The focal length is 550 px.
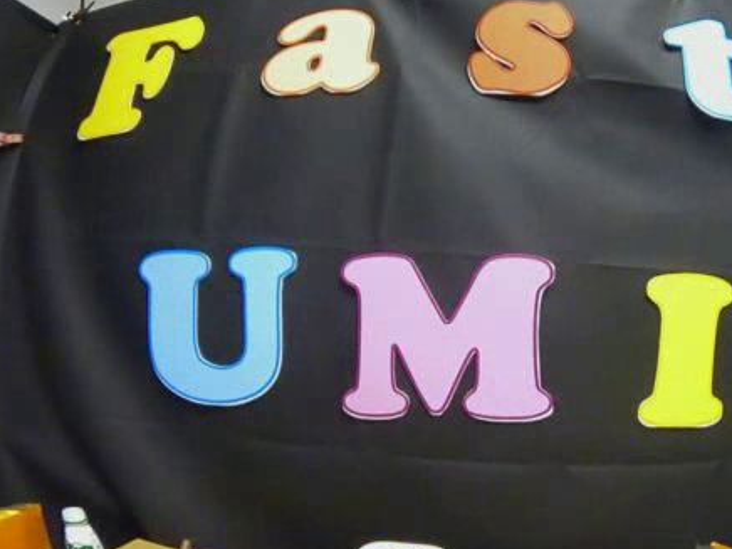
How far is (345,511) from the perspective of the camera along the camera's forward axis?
953mm

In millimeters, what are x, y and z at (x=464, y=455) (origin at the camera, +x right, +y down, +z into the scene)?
(163, 367, 912)

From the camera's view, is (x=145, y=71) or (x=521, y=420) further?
(x=145, y=71)

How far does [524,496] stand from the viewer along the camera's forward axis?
875 millimetres

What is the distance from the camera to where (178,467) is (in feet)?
3.361

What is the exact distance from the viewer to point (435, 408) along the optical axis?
0.936 m

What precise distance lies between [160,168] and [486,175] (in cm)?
67.2

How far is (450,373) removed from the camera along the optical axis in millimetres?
939

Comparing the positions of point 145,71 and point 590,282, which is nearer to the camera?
point 590,282

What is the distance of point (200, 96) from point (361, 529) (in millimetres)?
1038

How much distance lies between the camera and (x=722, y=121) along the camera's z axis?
896 millimetres

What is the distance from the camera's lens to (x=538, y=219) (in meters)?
0.943

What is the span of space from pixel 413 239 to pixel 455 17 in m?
0.555

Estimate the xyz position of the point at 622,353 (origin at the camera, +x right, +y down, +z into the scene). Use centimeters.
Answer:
(44.8, 15.8, 87.1)

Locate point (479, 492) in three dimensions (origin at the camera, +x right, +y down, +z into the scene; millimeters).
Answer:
(185, 447, 895)

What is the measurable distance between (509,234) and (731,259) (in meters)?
0.433

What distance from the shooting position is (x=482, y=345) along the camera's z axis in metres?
0.932

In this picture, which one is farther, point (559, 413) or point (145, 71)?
point (145, 71)

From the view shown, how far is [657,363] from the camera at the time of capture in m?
0.853

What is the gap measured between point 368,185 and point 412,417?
0.490 metres

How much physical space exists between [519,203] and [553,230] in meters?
0.083
